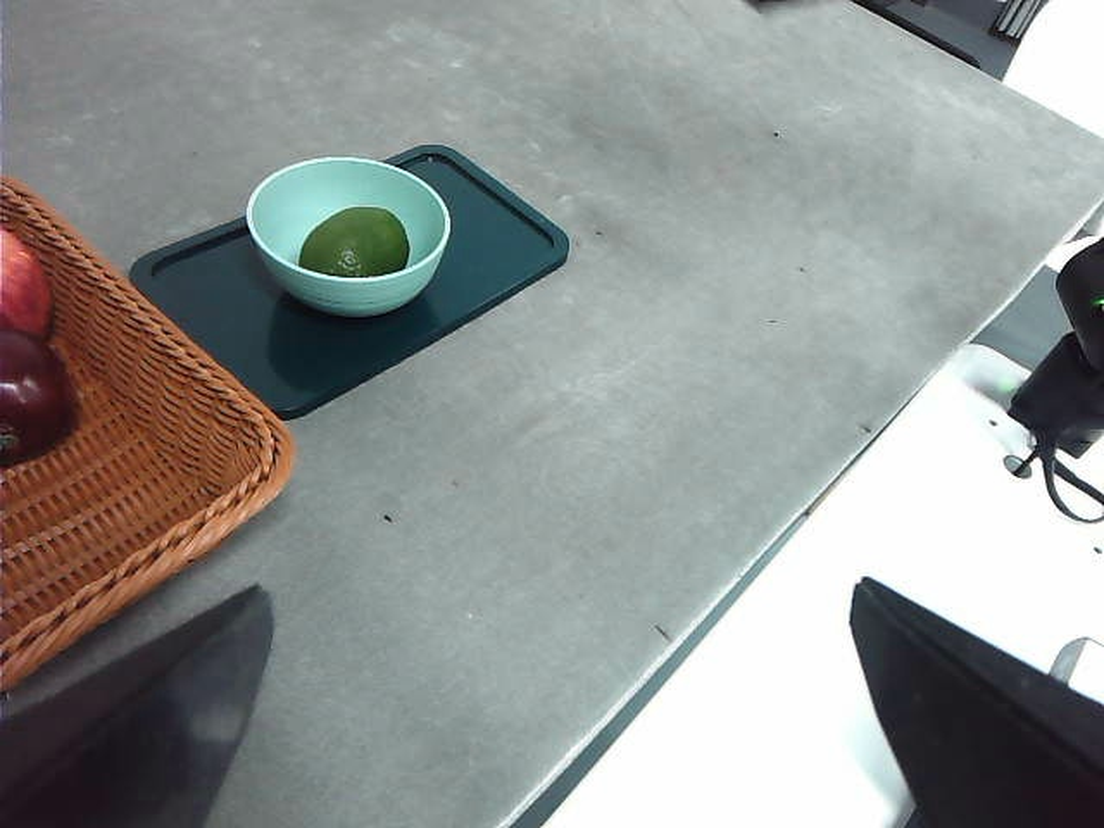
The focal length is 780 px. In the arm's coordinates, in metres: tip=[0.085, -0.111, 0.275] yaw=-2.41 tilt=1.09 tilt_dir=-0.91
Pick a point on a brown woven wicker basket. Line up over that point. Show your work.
Brown woven wicker basket: pixel (157, 466)
Spot straight below the gripper: below the image
Offset right in the image ≈ -0.181 m
Offset up in the image ≈ 0.193 m
Image right, in the arm's axes = (cos(yaw), sin(yaw)) = (cos(-2.41), sin(-2.41)) = (-0.744, -0.668)
Image up, in the arm's axes = (-sin(yaw), cos(yaw)) = (0.668, -0.744)
Move = offset right * image right + offset up * image up = -0.181 * (-0.744, -0.668) + 0.193 * (0.668, -0.744) = (0.264, -0.023) m
New position = tip + move = (0.085, -0.111) + (0.264, -0.023) = (0.349, -0.134) m
Distance to move = sqrt(0.264^2 + (-0.023)^2) = 0.265 m
Lined up before the move (within 0.02 m)? 0.265 >= 0.02, so no
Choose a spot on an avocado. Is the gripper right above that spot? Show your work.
Avocado: pixel (354, 242)
Spot straight below the gripper: below the image
Offset right in the image ≈ -0.107 m
Offset up in the image ≈ 0.348 m
Image right, in the arm's axes = (cos(yaw), sin(yaw)) = (cos(-2.41), sin(-2.41)) = (-0.744, -0.668)
Image up, in the arm's axes = (-sin(yaw), cos(yaw)) = (0.668, -0.744)
Move = offset right * image right + offset up * image up = -0.107 * (-0.744, -0.668) + 0.348 * (0.668, -0.744) = (0.312, -0.187) m
New position = tip + move = (0.085, -0.111) + (0.312, -0.187) = (0.397, -0.298) m
Distance to move = sqrt(0.312^2 + (-0.187)^2) = 0.364 m
Lined up (within 0.02 m)? 0.364 >= 0.02, so no
